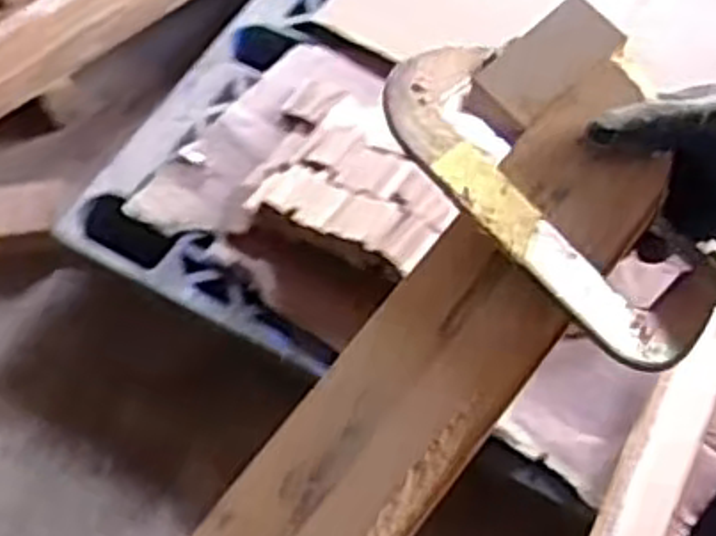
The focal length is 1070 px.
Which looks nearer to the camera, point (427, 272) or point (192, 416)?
point (427, 272)

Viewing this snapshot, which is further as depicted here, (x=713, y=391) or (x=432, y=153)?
(x=713, y=391)

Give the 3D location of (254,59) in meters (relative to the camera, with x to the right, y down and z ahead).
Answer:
(-0.177, -0.358, 1.825)

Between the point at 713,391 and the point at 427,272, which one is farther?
the point at 713,391

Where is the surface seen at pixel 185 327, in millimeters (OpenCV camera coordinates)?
(-258, 89, 1604)

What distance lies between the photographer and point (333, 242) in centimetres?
156.2

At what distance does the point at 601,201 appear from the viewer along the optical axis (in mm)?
565

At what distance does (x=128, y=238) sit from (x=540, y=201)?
1205 millimetres

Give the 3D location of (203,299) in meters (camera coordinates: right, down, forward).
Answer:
(-0.232, 0.046, 1.605)

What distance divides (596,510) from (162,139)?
3.041 feet

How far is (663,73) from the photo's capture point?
178.5 cm

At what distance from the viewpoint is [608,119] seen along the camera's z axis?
552 mm

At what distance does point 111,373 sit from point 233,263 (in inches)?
9.89

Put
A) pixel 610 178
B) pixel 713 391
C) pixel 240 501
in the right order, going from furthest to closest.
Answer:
pixel 713 391 > pixel 610 178 > pixel 240 501

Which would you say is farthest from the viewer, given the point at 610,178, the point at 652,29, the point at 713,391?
the point at 652,29

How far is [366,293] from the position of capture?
1.533 meters

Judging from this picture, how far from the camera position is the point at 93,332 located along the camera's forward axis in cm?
162.7

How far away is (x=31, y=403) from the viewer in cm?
163.7

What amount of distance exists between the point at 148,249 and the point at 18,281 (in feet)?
1.031

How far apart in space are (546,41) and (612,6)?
1332 millimetres

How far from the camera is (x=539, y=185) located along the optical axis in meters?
0.563

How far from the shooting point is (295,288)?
1569mm

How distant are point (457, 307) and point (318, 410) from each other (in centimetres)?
8.8
